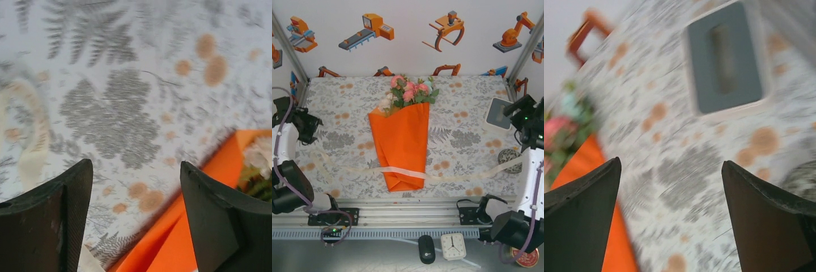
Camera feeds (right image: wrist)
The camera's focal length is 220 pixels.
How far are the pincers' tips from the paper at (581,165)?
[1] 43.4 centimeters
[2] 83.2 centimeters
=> [1] 43.4 centimeters
